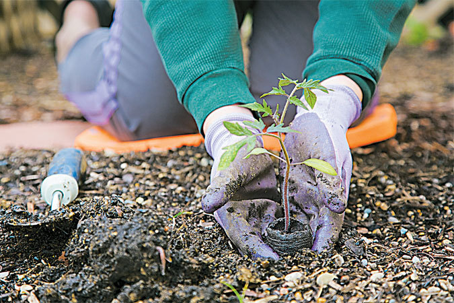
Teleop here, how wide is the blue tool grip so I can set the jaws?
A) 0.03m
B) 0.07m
A)
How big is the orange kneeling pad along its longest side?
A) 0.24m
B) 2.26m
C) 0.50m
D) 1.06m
C)
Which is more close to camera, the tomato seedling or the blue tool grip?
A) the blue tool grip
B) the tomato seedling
B)
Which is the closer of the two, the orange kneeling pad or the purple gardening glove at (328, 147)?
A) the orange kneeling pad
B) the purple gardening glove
B)
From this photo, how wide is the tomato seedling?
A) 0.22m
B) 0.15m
B)
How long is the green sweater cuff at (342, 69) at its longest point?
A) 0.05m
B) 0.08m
B)
